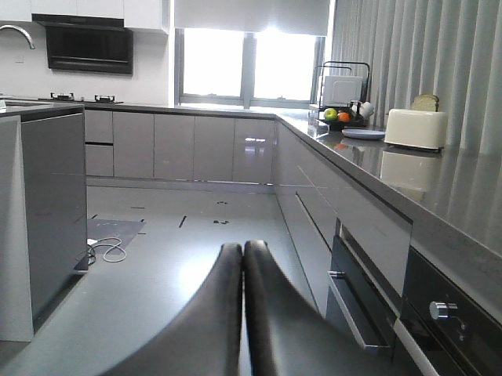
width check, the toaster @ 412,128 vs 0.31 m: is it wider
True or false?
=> False
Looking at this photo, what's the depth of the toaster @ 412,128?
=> Roughly 1.60 m
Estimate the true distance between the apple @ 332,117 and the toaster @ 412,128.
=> Roughly 0.74 m
